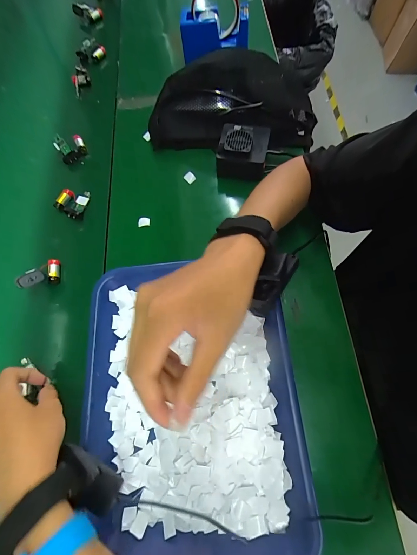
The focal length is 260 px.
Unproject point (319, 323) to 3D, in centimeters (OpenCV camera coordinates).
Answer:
(15.3, 6.3, 36.0)

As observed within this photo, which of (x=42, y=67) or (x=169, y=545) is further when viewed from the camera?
(x=42, y=67)

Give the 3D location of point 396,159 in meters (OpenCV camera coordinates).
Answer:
(0.172, -0.109, 0.240)

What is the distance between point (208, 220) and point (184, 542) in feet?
1.809

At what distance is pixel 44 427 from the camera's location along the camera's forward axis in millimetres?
249

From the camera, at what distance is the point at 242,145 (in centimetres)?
39.9

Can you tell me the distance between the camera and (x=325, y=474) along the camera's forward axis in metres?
0.296

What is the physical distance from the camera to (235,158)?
40.6 cm

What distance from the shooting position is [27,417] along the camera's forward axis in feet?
0.840

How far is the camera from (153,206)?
1.927 ft

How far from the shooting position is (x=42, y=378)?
0.319 m

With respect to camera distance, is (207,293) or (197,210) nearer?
(207,293)

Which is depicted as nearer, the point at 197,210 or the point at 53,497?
the point at 53,497

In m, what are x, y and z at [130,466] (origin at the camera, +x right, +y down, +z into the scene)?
(-0.092, 0.223, 0.309)

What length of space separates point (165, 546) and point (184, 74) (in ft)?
2.117

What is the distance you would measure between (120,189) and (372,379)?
1.760 feet

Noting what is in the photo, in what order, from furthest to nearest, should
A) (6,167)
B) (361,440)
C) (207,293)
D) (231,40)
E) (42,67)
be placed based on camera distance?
1. (42,67)
2. (231,40)
3. (6,167)
4. (361,440)
5. (207,293)

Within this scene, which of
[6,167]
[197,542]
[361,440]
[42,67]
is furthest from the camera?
[42,67]

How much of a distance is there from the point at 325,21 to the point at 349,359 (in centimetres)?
121.4

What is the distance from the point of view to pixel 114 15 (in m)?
0.655

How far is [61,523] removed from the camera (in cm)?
19.3

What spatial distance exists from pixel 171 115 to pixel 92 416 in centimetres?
47.2

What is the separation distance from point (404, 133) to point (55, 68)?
3.669 ft
